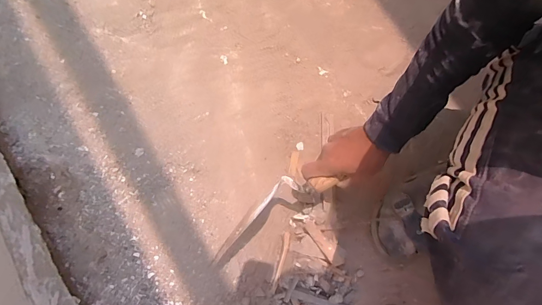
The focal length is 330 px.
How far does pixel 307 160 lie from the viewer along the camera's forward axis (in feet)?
2.026

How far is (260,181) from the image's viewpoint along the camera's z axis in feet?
1.999

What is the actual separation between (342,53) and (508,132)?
1.570 feet

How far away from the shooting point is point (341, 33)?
2.273ft

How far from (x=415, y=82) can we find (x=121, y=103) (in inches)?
21.37

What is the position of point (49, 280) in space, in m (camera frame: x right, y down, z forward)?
(-0.317, 0.184, 0.493)

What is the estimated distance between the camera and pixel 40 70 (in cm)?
69.7

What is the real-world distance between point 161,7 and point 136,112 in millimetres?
234

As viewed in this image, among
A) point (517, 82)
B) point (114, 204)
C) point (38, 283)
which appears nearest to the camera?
point (517, 82)

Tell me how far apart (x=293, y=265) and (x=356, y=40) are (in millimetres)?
469

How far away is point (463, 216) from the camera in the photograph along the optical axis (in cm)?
21.5

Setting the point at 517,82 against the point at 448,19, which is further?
the point at 448,19

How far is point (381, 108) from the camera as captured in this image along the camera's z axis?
439 mm

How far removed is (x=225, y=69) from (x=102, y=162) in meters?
0.291

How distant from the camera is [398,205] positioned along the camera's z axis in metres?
0.539

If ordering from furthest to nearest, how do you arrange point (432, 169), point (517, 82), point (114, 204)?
point (114, 204)
point (432, 169)
point (517, 82)

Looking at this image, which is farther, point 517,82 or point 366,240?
point 366,240

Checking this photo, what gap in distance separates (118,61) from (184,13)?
16.7 cm

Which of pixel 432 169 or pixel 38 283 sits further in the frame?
pixel 432 169

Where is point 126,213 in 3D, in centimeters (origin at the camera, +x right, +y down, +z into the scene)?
(-26.0, 11.0, 61.4)

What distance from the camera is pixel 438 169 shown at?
55.9 centimetres

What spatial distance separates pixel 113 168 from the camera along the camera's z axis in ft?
2.082

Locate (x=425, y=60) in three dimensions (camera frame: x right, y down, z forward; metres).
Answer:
(0.182, -0.109, 0.382)
